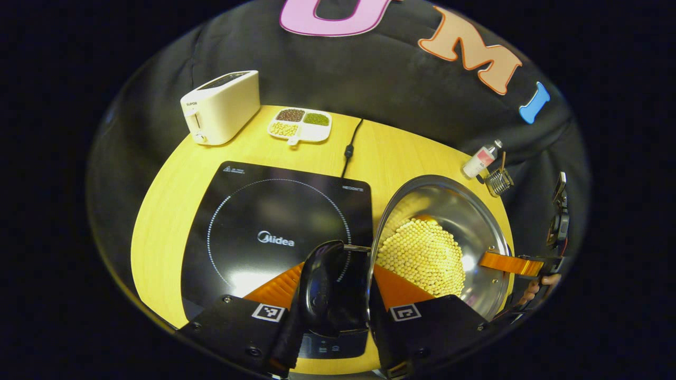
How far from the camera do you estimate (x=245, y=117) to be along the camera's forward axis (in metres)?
0.355

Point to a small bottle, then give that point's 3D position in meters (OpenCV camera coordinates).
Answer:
[480,160], at (0.440, -0.120, 0.380)

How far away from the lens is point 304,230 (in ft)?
0.717

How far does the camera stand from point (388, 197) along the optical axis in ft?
1.109

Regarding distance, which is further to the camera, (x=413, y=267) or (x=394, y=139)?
(x=394, y=139)

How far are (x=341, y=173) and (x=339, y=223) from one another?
5.71 inches

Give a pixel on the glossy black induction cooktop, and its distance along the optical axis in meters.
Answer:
(274, 232), 0.207 meters

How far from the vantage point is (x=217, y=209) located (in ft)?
0.667

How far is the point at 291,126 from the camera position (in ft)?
1.282

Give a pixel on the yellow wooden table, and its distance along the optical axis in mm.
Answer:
(401, 153), 435 mm

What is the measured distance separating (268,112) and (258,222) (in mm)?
409

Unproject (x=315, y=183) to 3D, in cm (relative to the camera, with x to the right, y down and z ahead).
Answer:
(-3.9, -1.9, 26.9)

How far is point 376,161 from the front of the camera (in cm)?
39.3

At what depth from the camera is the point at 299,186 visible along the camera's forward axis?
25.9 centimetres

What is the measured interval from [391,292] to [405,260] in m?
0.108

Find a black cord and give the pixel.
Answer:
(350, 148)

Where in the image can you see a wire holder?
[498, 181]

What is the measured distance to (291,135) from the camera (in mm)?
369

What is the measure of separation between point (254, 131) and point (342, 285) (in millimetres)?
424

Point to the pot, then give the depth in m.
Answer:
(438, 237), 0.211 m

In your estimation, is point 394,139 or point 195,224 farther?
point 394,139

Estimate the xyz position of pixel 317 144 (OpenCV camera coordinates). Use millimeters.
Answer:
(-52, -132, 381)

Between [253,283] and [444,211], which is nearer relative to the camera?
[253,283]
